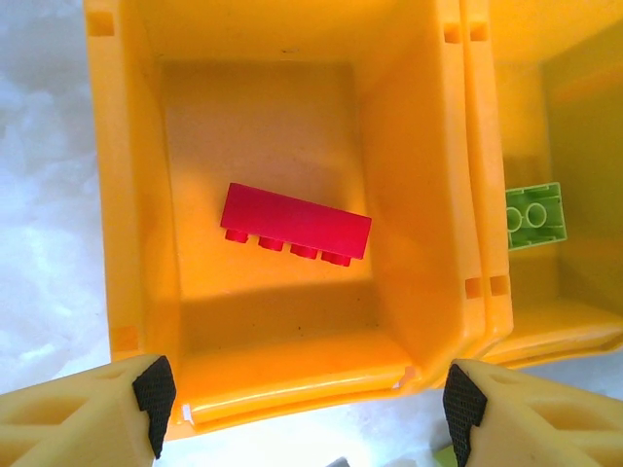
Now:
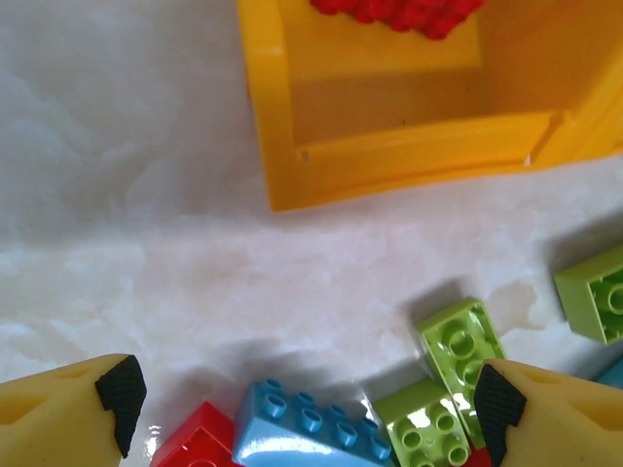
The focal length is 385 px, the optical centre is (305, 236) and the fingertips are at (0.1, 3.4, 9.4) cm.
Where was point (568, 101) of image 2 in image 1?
[421, 357]
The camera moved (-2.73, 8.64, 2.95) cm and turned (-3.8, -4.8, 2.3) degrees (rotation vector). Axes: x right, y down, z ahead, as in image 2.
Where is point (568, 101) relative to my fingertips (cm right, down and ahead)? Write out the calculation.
In image 1: (421, 357)
Lens distortion: small
Without the rotation = (421, 357) rotated by (3.8, 4.8, -2.3) degrees = (459, 327)
Parallax in y = 327 - 101 = 226 px
Pixels from centre = 327 - 236 = 91 px
Depth = (focal length * move down - pixels from centre * move ahead) / parallax = (385 * 8.64 - 91 * 2.95) / 226 = (3326.4 - 268.45) / 226 = 3057.95 / 226 = 13.5 cm
Right of the camera ~ 9.4 cm
Down from the camera ~ -4.8 cm
Offset = (right, down, depth) - fingertips = (9.4, -4.8, 13.5) - (0.1, 3.4, 9.4) = (9.3, -8.2, 4.1) cm
Between the fingers? no
